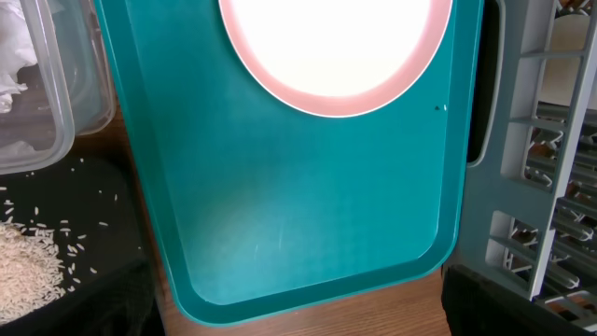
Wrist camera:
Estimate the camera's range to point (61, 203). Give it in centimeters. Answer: 24.0 cm
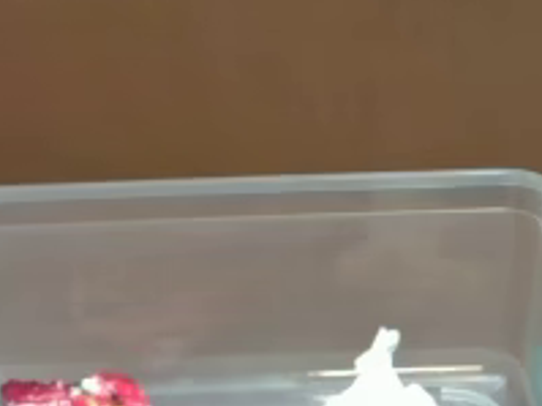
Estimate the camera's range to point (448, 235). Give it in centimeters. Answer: 37.0 cm
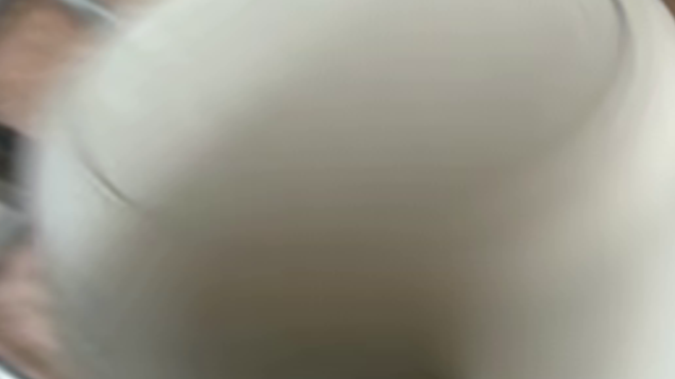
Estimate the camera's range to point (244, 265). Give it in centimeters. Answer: 11.1 cm
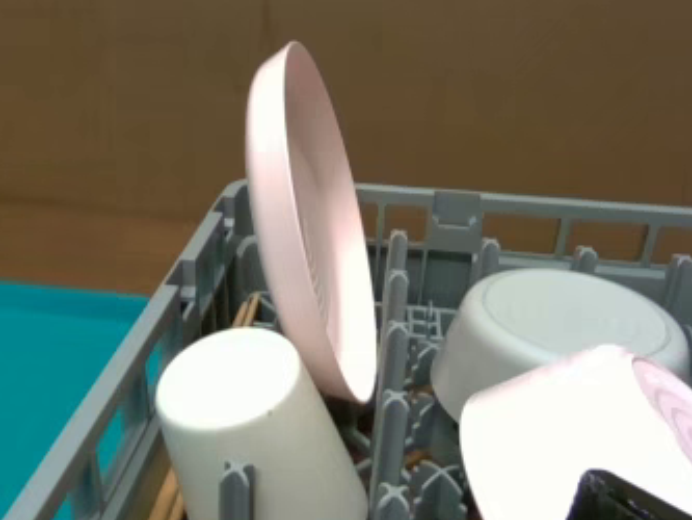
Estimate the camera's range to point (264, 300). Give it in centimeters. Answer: 47.6 cm
